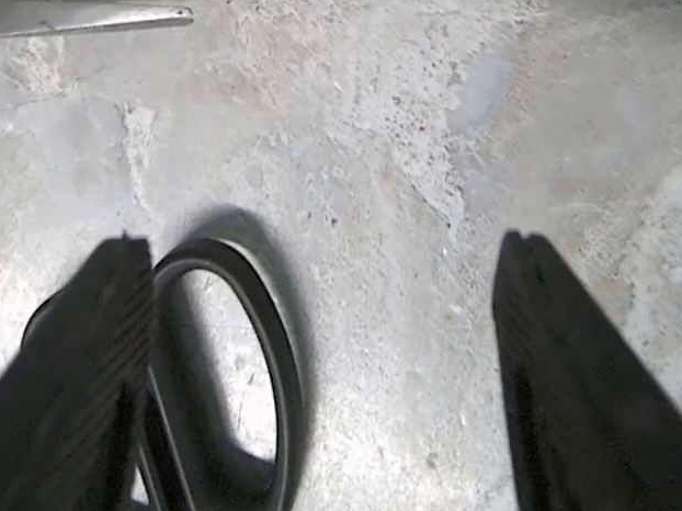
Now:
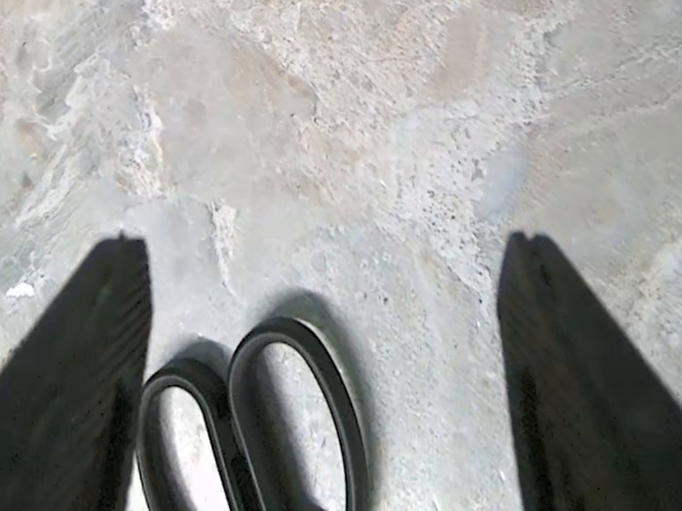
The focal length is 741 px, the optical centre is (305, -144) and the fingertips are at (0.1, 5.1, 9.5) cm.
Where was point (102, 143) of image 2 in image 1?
out of view
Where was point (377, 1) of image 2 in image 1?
out of view
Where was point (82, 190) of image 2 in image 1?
out of view
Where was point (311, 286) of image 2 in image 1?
[244, 203]
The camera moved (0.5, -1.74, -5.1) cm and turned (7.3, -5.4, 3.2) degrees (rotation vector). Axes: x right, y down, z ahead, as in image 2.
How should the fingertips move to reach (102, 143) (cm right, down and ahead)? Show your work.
In image 1: out of view, so can't triangulate
Depth by eye ~ 25.7 cm
Right of the camera ~ -7.1 cm
Down from the camera ~ 9.3 cm
From the fingertips = (right, down, depth) - fingertips = (-7.1, 9.3, 25.7) - (0.1, 5.1, 9.5) = (-7.2, 4.2, 16.2) cm
Between the fingers? no
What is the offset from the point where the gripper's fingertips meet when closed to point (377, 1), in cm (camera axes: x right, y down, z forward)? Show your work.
In image 1: out of view, so can't triangulate
Depth by eye ~ 23.6 cm
Right of the camera ~ 2.3 cm
Down from the camera ~ 4.3 cm
From the fingertips = (right, down, depth) - fingertips = (2.3, 4.3, 23.6) - (0.1, 5.1, 9.5) = (2.2, -0.8, 14.1) cm
Between the fingers? no
